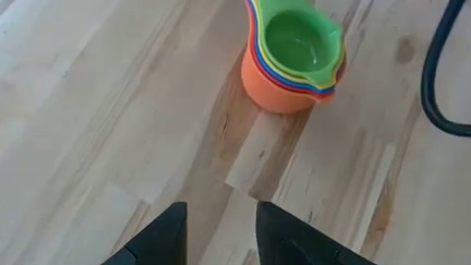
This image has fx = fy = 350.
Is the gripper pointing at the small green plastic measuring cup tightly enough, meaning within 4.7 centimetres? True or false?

false

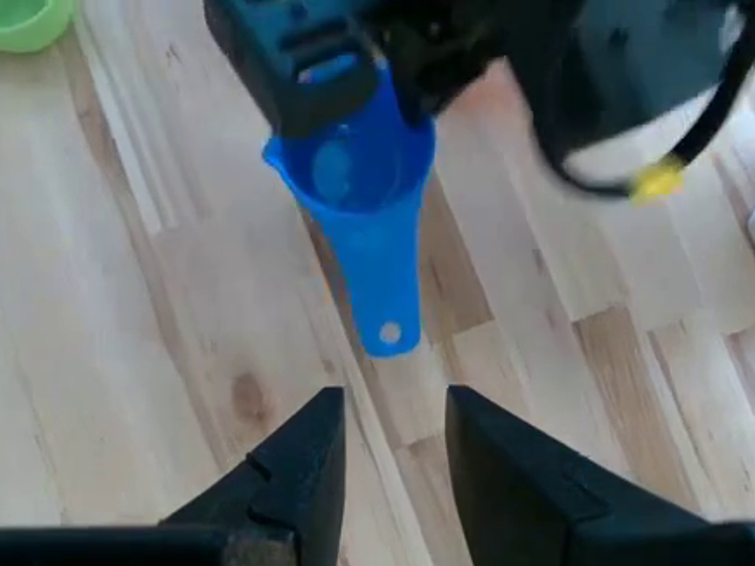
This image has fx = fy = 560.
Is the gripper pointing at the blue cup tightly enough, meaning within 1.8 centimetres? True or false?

false

